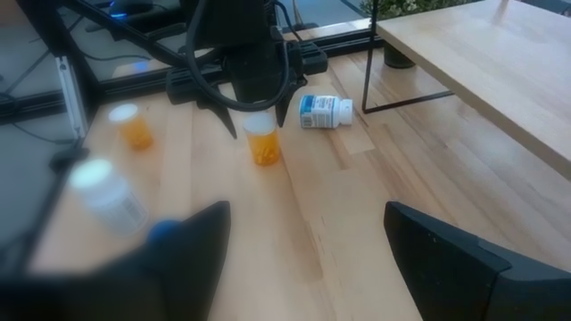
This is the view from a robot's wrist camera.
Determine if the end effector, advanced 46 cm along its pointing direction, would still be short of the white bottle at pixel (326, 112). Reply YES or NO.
NO
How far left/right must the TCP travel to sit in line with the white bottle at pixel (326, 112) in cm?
right: 5.3
